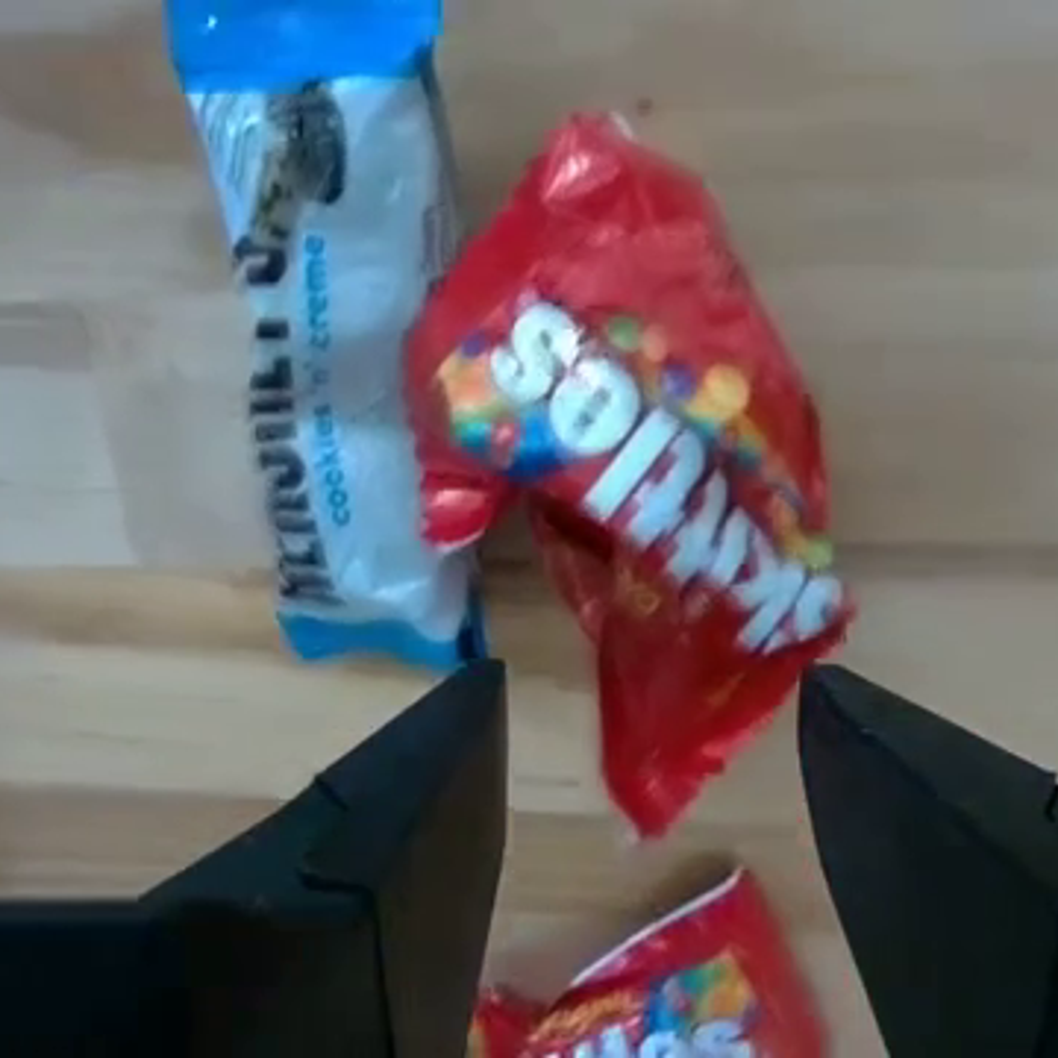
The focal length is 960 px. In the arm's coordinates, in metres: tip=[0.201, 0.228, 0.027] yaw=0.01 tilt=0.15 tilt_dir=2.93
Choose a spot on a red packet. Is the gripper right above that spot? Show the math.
Red packet: at (636, 501)
Where the gripper would land: (661, 674)
Gap right in the picture ≈ -0.004 m
Gap up in the picture ≈ 0.024 m
Picture right, in the arm's axes = (cos(yaw), sin(yaw)) = (cos(0.01), sin(0.01)) = (1.000, 0.010)
Picture up, in the arm's axes = (-sin(yaw), cos(yaw)) = (-0.010, 1.000)
Move = gap right × picture right + gap up × picture up = -0.004 × (1.000, 0.010) + 0.024 × (-0.010, 1.000) = (-0.004, 0.024) m
Goal = tip + move = (0.201, 0.228) + (-0.004, 0.024) = (0.197, 0.252) m
Distance to move = √((-0.004)² + 0.024²) = 0.024 m
Lined up (within 0.02 m)? 0.024 ≥ 0.02, so no
